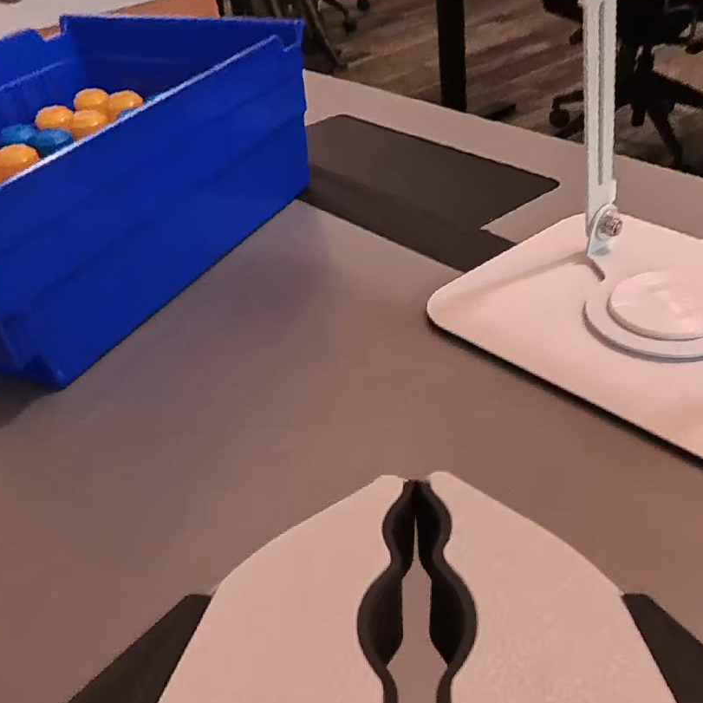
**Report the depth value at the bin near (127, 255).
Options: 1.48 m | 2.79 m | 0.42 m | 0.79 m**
0.42 m

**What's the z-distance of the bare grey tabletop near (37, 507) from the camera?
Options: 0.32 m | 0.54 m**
0.32 m

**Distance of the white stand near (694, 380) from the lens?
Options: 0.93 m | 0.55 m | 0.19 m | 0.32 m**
0.32 m

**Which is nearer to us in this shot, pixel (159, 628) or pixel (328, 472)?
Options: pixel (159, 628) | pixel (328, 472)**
pixel (159, 628)

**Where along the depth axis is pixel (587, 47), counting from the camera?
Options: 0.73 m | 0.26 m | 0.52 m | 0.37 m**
0.37 m

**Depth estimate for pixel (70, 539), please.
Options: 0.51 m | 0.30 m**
0.30 m

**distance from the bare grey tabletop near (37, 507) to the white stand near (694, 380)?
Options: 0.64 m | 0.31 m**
0.31 m

